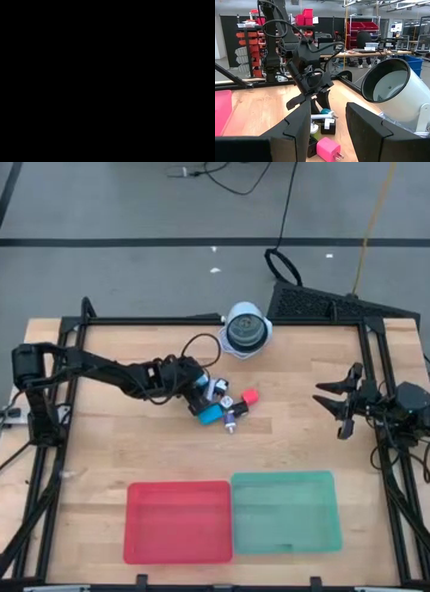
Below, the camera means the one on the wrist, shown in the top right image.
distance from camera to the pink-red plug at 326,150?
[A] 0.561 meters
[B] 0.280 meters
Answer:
B
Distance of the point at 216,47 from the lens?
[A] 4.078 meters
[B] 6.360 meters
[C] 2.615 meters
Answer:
A
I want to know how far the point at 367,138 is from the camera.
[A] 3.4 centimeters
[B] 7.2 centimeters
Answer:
B
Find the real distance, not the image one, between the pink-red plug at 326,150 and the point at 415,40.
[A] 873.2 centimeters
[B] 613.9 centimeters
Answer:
B
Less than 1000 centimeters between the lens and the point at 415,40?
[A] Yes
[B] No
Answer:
A
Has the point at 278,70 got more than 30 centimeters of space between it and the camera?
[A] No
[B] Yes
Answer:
B
